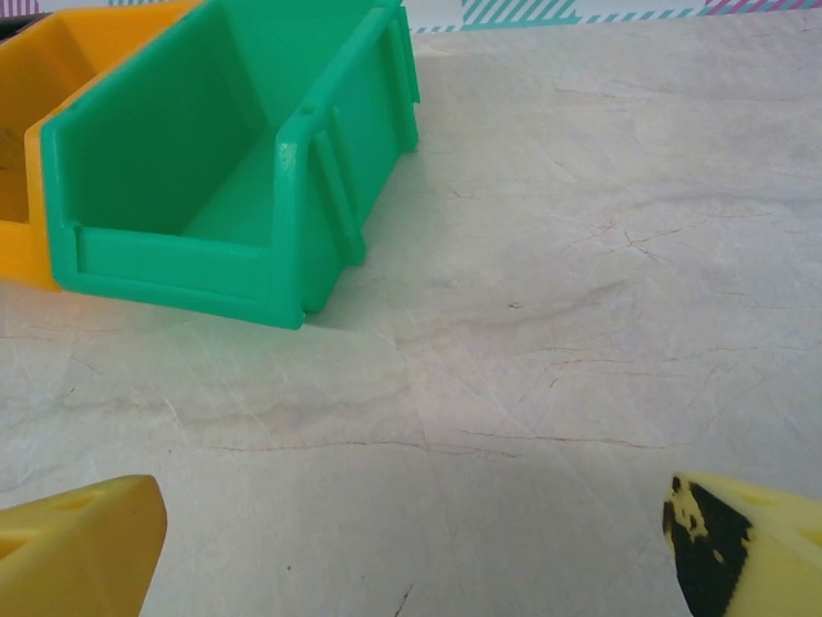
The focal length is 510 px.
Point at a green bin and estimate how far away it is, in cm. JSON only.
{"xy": [215, 176], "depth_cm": 28.9}
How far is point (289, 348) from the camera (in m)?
0.212
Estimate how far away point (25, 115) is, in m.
0.301
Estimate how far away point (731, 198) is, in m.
0.221
